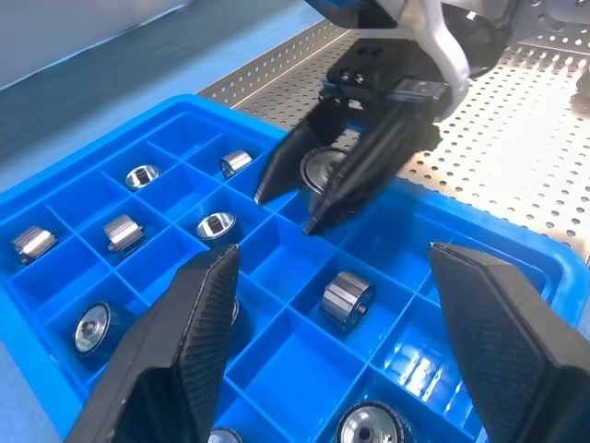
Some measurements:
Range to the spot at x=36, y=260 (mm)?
251 mm
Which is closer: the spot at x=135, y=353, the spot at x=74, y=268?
the spot at x=135, y=353
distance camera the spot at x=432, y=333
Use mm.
217 mm
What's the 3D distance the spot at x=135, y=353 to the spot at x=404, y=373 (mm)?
182 mm
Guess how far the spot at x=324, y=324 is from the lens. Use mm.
231 mm
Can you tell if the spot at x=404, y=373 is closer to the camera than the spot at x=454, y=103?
nope
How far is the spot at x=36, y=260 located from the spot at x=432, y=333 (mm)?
270 mm
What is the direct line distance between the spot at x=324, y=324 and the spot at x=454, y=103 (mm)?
148 mm
